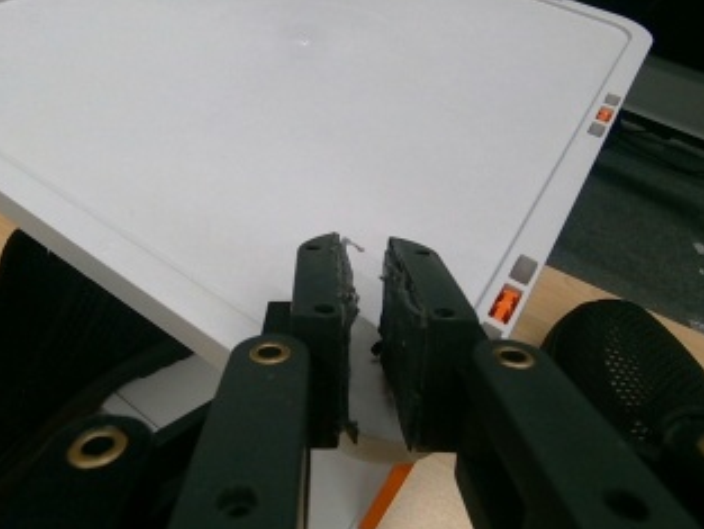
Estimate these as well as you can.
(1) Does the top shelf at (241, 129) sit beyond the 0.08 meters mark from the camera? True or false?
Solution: True.
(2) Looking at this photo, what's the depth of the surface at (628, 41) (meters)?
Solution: About 0.24 meters.
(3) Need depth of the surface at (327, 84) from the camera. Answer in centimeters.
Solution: About 18 centimeters.
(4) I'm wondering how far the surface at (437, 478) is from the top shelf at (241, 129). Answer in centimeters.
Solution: About 20 centimeters.
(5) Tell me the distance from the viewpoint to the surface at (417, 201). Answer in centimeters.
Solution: About 14 centimeters.
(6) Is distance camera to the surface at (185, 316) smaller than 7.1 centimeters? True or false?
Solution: False.
